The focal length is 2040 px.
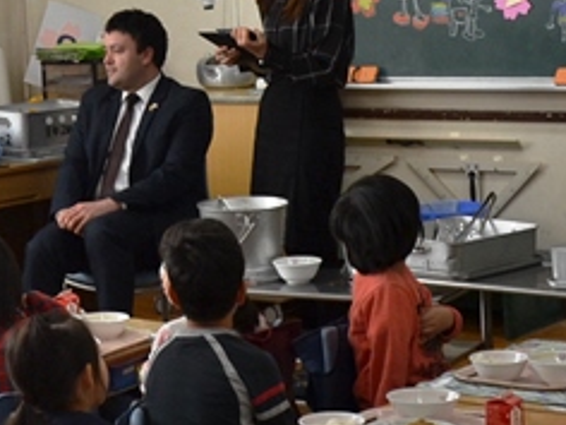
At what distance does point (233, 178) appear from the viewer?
310 inches

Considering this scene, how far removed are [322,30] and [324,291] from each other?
996 millimetres

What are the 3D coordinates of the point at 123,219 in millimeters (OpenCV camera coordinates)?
(-489, 23, 6323)

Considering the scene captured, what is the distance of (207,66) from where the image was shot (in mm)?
8162

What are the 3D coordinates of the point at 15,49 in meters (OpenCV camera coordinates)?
(-1.20, -0.74, 9.16)

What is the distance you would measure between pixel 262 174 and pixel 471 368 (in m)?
2.22

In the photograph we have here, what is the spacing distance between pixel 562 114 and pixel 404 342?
11.3 ft

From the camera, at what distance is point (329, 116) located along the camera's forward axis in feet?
21.0

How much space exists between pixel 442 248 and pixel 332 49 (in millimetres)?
1003

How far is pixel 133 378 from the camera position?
4.80 meters

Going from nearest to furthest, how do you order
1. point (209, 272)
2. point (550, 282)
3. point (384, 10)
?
point (209, 272) < point (550, 282) < point (384, 10)

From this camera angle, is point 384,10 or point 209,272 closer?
point 209,272

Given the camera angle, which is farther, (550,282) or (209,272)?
(550,282)

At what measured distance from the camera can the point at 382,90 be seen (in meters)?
8.11

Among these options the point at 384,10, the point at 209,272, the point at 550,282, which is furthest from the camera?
the point at 384,10

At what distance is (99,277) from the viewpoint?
6.29 meters

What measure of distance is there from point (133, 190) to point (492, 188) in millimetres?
2070

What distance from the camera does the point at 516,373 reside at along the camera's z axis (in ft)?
13.9

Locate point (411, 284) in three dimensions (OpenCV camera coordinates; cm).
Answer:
(27, 16, 455)

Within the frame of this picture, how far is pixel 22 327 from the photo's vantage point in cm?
333

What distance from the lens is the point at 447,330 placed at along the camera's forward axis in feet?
15.4

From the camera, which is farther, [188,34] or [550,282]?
[188,34]

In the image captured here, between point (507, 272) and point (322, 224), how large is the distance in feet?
2.94
